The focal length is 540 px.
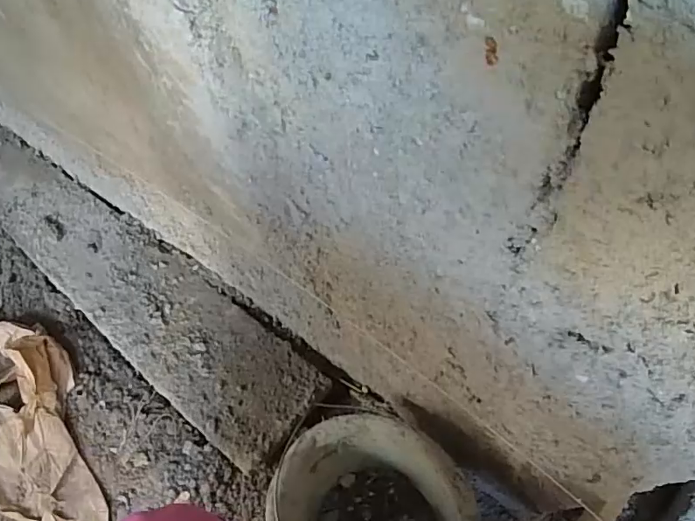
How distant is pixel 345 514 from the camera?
25.97 inches

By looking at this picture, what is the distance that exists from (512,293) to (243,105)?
22.3 centimetres

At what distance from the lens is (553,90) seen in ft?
0.682

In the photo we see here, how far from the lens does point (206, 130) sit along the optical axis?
16.19 inches

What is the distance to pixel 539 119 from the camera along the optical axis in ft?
0.726

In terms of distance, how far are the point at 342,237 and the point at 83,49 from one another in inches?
11.36

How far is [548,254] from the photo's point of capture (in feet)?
0.925

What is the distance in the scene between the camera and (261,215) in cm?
49.6

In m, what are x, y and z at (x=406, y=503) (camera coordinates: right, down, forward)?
(0.087, 0.315, 0.660)

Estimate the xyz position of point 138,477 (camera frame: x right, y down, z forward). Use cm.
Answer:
(-31.8, 33.0, 73.2)

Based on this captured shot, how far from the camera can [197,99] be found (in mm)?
376

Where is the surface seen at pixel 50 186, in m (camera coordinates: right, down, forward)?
(-0.630, -0.185, 1.040)

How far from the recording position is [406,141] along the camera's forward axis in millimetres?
298

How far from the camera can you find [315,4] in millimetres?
254
